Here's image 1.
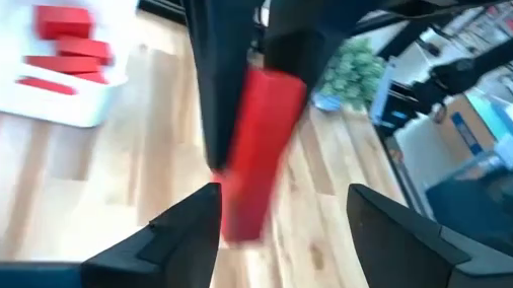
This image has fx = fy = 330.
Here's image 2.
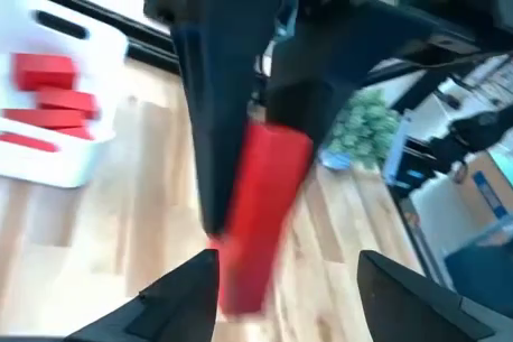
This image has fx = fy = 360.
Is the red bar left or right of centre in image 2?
left
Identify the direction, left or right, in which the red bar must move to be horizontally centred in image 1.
right
